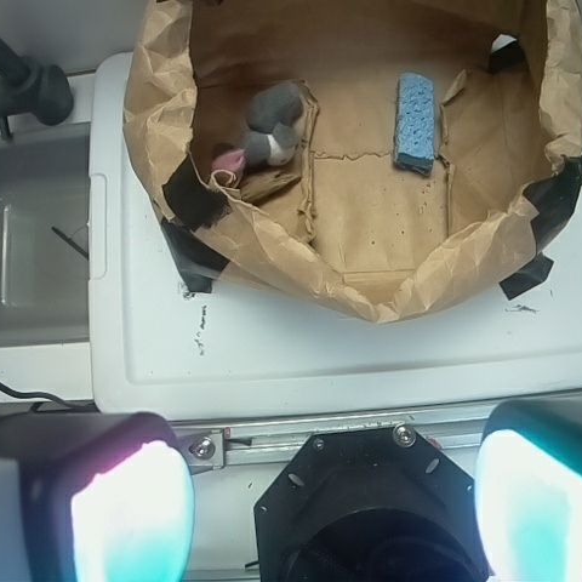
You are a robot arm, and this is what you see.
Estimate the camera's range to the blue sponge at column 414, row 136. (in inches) 10.9
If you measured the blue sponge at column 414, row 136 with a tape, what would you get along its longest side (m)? 0.068
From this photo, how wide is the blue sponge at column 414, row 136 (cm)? 2.6
